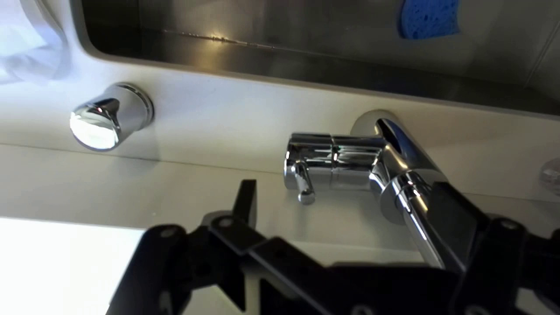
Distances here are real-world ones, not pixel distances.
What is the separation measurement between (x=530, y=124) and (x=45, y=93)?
473 millimetres

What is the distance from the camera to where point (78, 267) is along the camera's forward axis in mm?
269

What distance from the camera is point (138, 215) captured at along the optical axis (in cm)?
26.3

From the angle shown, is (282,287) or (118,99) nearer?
(282,287)

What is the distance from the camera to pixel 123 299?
8.0cm

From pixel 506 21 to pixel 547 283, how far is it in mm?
453

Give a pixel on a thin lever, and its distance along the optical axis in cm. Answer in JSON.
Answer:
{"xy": [304, 186], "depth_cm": 25.5}

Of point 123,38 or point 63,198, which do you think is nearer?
point 63,198

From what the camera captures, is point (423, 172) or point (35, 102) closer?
point (423, 172)

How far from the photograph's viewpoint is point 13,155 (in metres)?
0.310

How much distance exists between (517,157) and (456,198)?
273 millimetres

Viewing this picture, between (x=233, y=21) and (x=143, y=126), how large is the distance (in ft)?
0.674

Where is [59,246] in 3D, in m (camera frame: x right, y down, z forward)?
(-0.178, 0.070, 0.257)

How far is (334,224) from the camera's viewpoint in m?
0.289

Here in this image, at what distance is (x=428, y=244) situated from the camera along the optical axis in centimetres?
19.3

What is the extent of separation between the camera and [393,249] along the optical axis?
274 mm

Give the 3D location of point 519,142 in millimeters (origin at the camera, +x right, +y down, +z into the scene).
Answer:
(248, -17, 337)

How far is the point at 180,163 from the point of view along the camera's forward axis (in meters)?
0.337
